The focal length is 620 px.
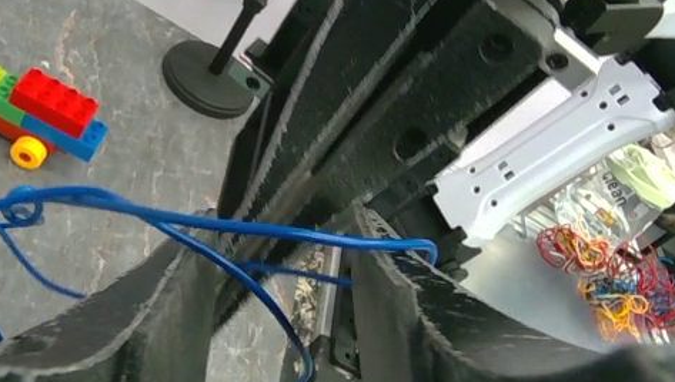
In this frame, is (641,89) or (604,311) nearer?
(641,89)

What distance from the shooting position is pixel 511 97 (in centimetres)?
18.5

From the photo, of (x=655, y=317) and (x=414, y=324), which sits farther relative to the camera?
(x=655, y=317)

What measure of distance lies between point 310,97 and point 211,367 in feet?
1.308

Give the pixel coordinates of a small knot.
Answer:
(19, 208)

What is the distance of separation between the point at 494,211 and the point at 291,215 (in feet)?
1.307

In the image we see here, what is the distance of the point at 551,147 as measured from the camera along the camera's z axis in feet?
1.710

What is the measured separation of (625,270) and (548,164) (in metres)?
0.495

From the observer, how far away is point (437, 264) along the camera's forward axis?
21.60 inches

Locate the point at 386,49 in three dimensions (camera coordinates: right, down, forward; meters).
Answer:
(0.012, -0.037, 0.159)

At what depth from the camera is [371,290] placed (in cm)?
11.1

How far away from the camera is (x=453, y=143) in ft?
0.633

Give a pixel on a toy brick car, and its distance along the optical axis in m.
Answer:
(22,109), 0.484 m

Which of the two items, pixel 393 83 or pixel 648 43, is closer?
pixel 393 83

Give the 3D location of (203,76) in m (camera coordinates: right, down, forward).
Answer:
(-0.158, -0.135, 0.705)

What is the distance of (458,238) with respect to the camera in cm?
54.0

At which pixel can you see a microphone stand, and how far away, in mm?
(247, 14), 649 mm

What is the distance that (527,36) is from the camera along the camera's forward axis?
148 mm

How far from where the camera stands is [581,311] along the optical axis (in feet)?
2.918

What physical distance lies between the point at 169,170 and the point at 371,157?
47.5cm
